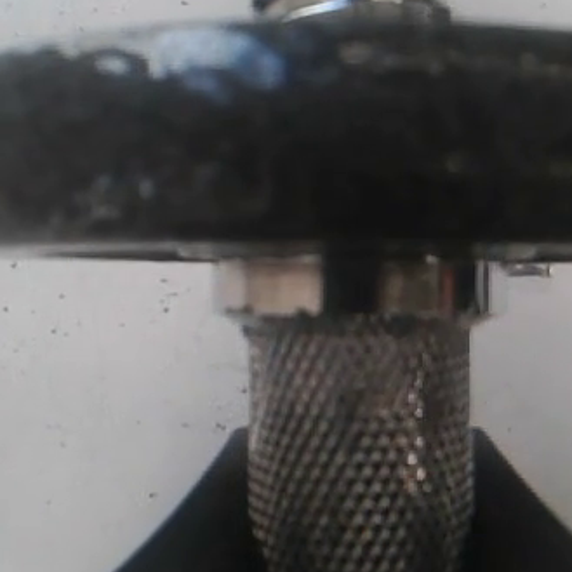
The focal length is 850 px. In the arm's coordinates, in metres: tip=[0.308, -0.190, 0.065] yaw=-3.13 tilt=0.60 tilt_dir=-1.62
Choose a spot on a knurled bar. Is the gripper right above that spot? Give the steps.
Knurled bar: pixel (357, 454)
Spot straight below the gripper: (356, 486)
Offset right in the image ≈ -0.002 m
Offset up in the image ≈ 0.004 m
Image right, in the arm's axes = (cos(yaw), sin(yaw)) = (cos(-3.13), sin(-3.13)) = (-1.000, -0.012)
Image up, in the arm's axes = (-sin(yaw), cos(yaw)) = (0.012, -1.000)
Move = offset right × image right + offset up × image up = -0.002 × (-1.000, -0.012) + 0.004 × (0.012, -1.000) = (0.002, -0.004) m
Target = tip + move = (0.308, -0.190) + (0.002, -0.004) = (0.310, -0.194) m
Length of the move = √(0.002² + (-0.004)²) = 0.004 m
Lined up (within 0.02 m)? 0.004 < 0.02, so yes
